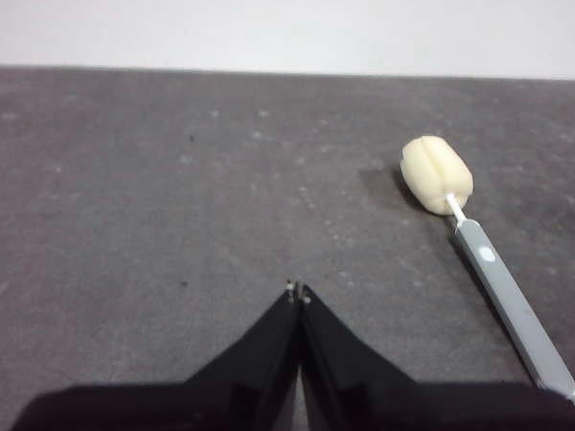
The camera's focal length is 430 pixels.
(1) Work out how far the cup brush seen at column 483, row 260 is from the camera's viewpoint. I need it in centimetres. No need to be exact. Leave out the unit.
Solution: 32
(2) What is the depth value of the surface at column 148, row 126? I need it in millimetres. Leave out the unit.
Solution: 523
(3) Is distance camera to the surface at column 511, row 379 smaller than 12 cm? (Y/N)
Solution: N
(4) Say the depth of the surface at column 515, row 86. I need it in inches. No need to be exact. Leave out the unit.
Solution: 31
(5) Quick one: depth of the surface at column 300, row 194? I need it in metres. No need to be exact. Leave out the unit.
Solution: 0.42
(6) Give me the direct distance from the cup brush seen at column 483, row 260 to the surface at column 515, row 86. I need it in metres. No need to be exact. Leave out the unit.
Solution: 0.59
